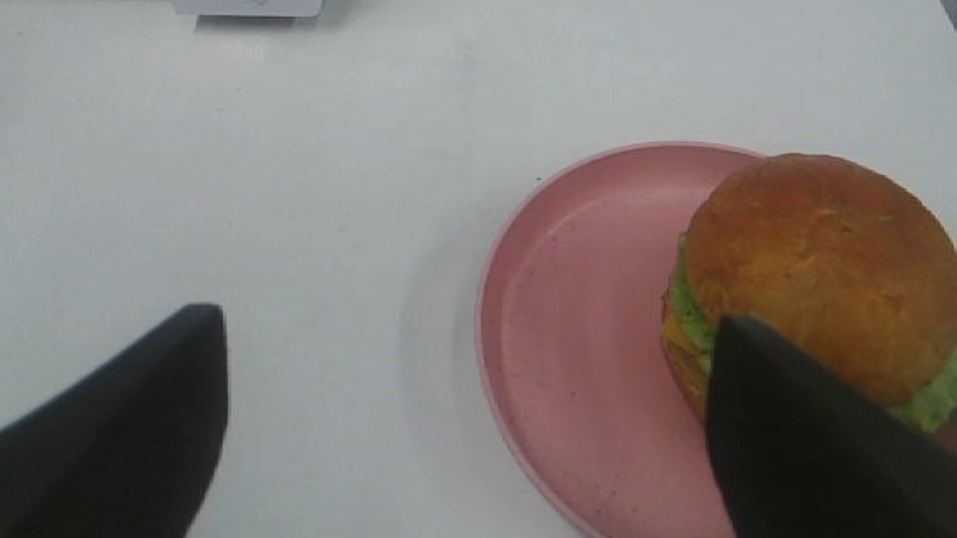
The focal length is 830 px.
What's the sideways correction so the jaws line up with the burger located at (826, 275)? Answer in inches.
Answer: Right: 4.9 inches.
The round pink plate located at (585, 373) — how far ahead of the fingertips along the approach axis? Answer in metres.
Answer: Approx. 0.209 metres.
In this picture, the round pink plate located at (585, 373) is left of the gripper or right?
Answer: Right.
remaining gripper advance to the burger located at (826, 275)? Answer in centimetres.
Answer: Approx. 15.5 centimetres.
